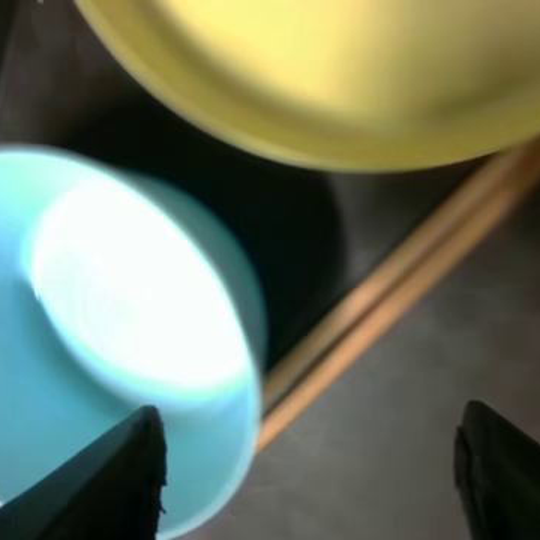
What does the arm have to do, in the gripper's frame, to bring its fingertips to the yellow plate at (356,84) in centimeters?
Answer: right: 2, up: 6 and forward: 8
